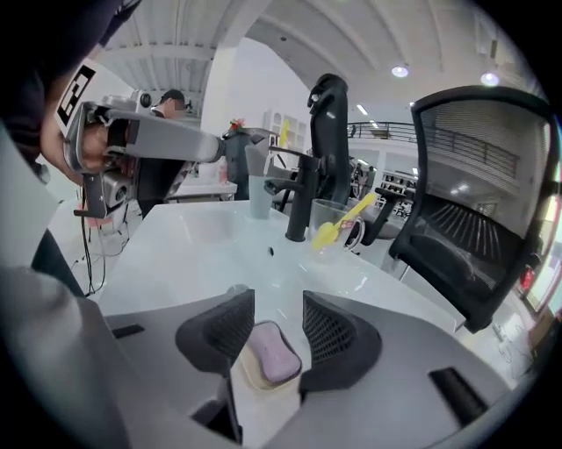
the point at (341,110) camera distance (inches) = 15
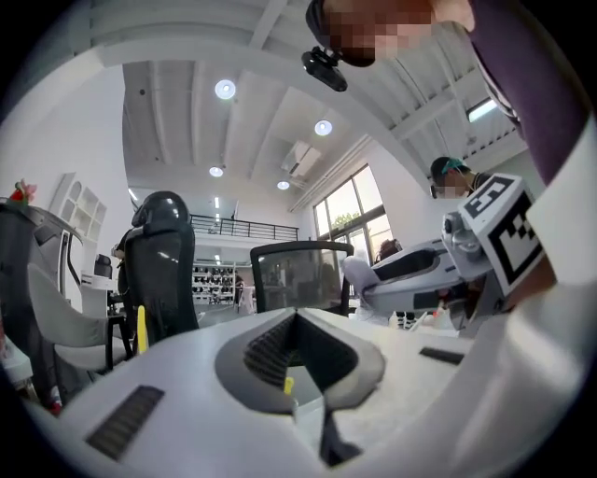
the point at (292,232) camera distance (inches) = 292
